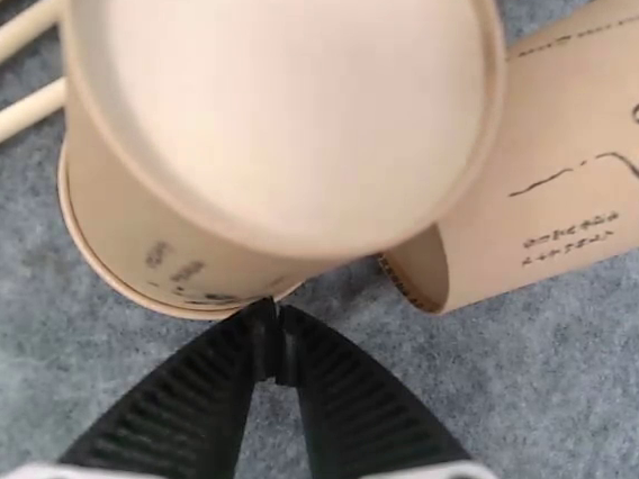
> What's the depth of the surface at (397,346) in this frame (millimetres)? A rough figure will do.
157mm, roughly.
> What's the depth of the surface at (231,137) in this frame (millimetres)? A rough figure will do.
62mm, roughly.
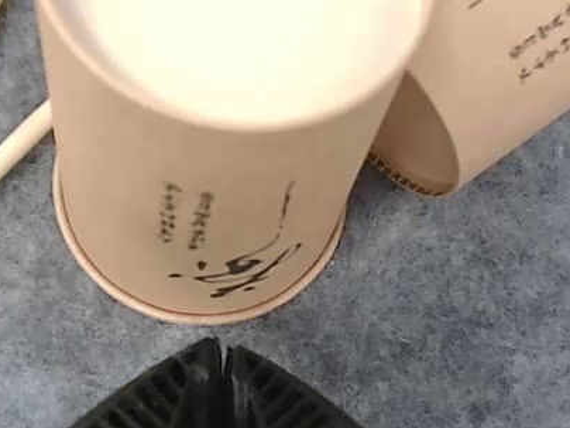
> What's the depth of the upturned cup seen at (227,105) in this frame (millimetres)? A rough figure will do.
82mm, roughly.
> What's the depth of the surface at (562,345) in this frame (millimetres)? A rough figure will do.
167mm, roughly.
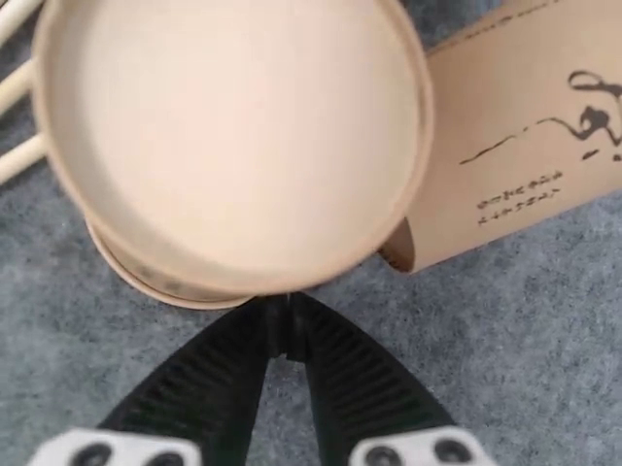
> What's the depth of the surface at (316,358) in this frame (millimetres)? A rough figure will do.
104mm, roughly.
> What's the depth of the surface at (325,132) in this frame (millimetres)? A rough figure will do.
71mm, roughly.
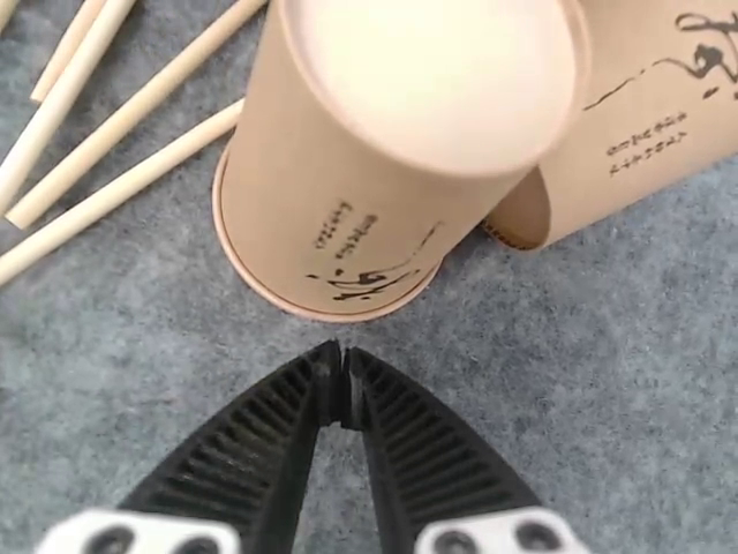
> What's the depth of the surface at (155,290) in this frame (millimetres)? A rough figure will do.
143mm, roughly.
> What's the depth of the paper cup seen at (347,196) in this frame (millimetres)? A rough figure will do.
93mm, roughly.
